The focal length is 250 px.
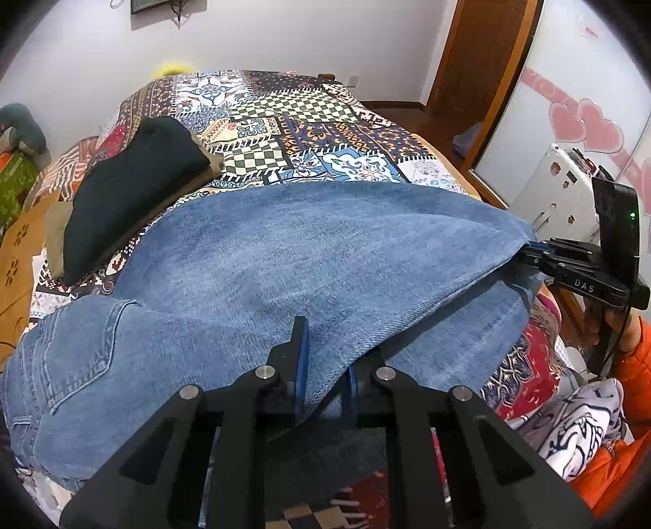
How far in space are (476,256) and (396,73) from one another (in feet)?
7.125

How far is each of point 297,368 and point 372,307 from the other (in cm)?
6.3

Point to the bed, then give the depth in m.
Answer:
(285, 122), 0.389 m

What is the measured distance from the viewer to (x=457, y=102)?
155.4cm

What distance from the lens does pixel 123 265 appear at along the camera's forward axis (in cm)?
22.6

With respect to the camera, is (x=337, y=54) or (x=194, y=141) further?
(x=337, y=54)

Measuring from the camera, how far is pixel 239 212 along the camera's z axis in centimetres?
20.9

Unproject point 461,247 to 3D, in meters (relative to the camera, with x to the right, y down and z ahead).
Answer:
(0.107, -0.013, 0.179)

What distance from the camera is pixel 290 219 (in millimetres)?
209

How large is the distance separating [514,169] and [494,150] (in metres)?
0.162

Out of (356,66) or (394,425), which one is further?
(356,66)

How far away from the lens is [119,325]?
0.117m

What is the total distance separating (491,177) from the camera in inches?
46.44

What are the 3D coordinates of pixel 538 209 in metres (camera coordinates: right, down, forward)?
(0.858, -0.218, 0.723)

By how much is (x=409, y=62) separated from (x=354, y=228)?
2.224 meters

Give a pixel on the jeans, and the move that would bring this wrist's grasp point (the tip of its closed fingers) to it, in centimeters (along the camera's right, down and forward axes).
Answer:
(285, 261), offset (-2.8, -3.6, 4.1)

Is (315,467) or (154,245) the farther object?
(154,245)

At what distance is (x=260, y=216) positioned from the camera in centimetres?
21.0

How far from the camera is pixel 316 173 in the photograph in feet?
1.032
